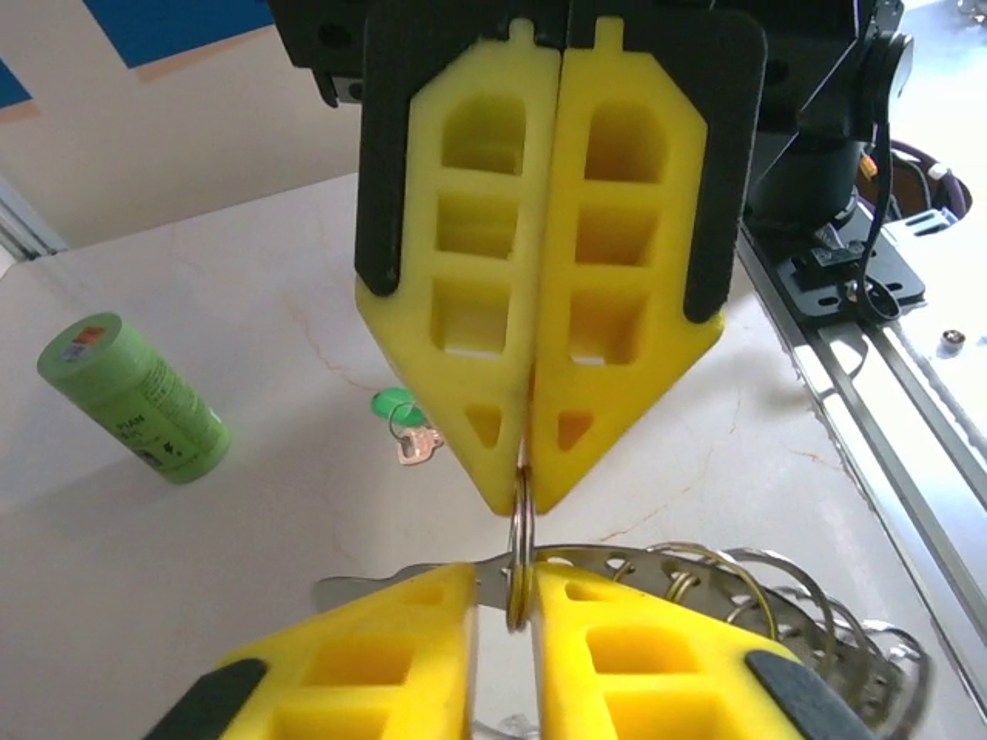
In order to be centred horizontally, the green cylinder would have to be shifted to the right.
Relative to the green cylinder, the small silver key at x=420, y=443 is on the right in the image.
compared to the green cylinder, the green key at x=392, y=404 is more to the right in this shot.
